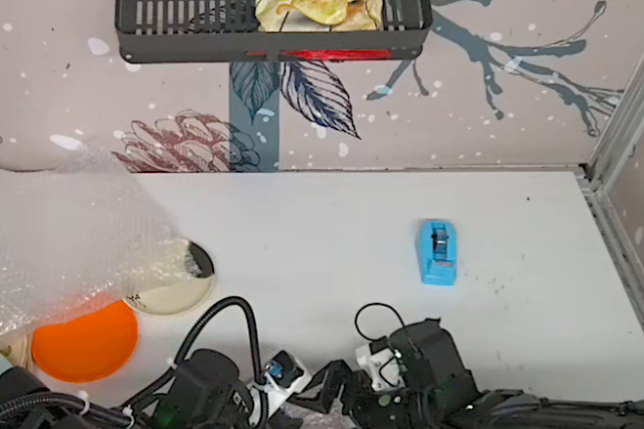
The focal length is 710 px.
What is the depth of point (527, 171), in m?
1.249
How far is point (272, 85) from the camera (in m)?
1.148
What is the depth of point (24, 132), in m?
1.205
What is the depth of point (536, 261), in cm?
112.2
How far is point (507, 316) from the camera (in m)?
1.058
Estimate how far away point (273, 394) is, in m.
0.803
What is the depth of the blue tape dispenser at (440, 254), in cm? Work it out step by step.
Edge pixels: (440, 218), (440, 290)
Real span ≈ 11.2 cm
Span in the image = 290 − 218 = 72 px
Depth = focal length × real span ÷ span in the image = 710 × 11.2 ÷ 72 = 110.4 cm
